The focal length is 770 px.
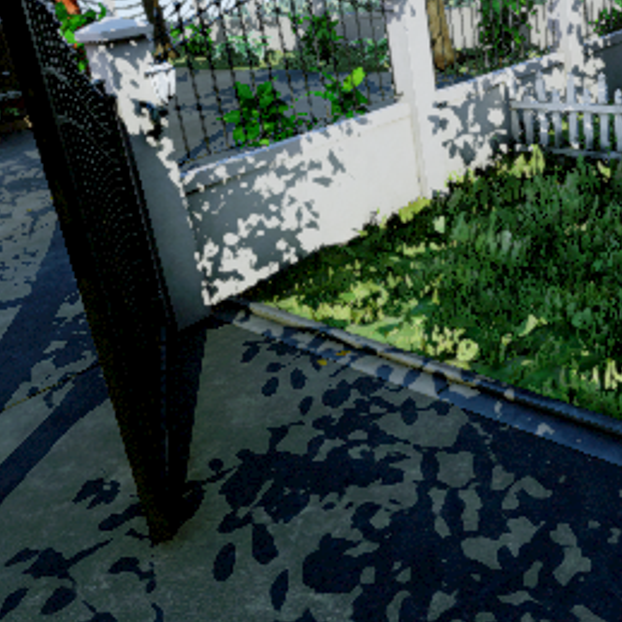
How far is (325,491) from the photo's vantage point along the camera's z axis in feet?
15.5

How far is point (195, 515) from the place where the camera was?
481 cm

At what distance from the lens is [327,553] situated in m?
4.27

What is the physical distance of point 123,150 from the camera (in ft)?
21.2

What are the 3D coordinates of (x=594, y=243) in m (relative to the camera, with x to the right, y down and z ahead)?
(2.65, -0.62, 6.80)

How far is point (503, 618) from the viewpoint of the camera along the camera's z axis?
142 inches

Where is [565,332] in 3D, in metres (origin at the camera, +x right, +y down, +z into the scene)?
(1.89, 0.16, 5.52)

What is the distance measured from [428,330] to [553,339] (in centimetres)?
104

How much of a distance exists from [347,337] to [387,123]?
10.0 feet

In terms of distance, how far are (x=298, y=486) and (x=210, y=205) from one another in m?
3.17

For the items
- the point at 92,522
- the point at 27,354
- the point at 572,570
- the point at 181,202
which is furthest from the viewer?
the point at 27,354

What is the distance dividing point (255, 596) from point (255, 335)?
2913 millimetres

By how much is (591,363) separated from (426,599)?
2238mm

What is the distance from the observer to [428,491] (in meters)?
4.49

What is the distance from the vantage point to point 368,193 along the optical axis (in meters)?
8.33

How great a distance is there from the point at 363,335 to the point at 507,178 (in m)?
3.43

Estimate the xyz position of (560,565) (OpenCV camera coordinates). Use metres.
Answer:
(1.23, 1.21, 3.77)

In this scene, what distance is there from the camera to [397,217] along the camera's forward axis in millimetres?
8571

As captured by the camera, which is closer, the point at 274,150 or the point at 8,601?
the point at 8,601

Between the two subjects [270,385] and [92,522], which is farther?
[270,385]

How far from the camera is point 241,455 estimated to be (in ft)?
17.2

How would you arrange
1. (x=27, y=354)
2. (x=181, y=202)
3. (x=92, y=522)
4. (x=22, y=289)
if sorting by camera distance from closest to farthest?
(x=92, y=522), (x=181, y=202), (x=27, y=354), (x=22, y=289)

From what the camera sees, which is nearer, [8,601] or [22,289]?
[8,601]
